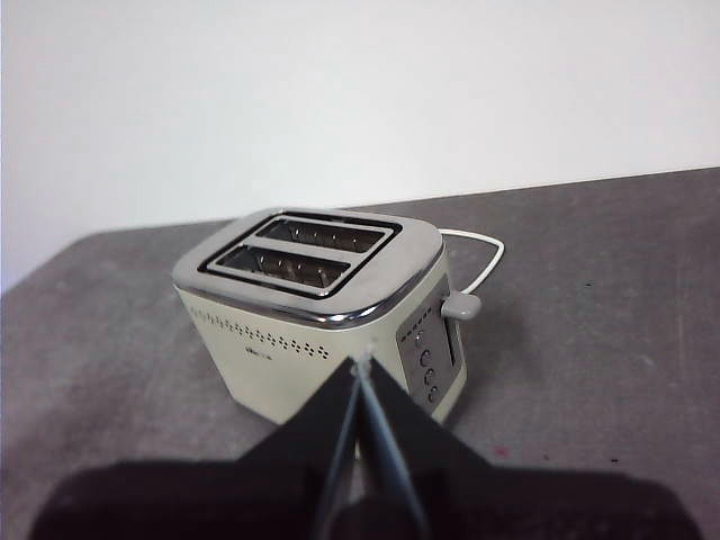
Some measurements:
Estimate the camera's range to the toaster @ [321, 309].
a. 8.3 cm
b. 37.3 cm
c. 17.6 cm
b. 37.3 cm

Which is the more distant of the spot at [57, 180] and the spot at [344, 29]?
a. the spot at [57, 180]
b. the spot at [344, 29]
a. the spot at [57, 180]

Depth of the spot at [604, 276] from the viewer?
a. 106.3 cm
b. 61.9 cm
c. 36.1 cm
b. 61.9 cm

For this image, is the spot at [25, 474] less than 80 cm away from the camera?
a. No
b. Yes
b. Yes

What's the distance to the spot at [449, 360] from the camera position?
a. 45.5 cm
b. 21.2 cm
a. 45.5 cm

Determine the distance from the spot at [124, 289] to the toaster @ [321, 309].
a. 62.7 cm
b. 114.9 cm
a. 62.7 cm

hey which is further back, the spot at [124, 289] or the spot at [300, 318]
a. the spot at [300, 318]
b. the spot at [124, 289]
b. the spot at [124, 289]

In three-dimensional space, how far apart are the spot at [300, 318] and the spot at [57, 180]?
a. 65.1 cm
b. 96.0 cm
b. 96.0 cm

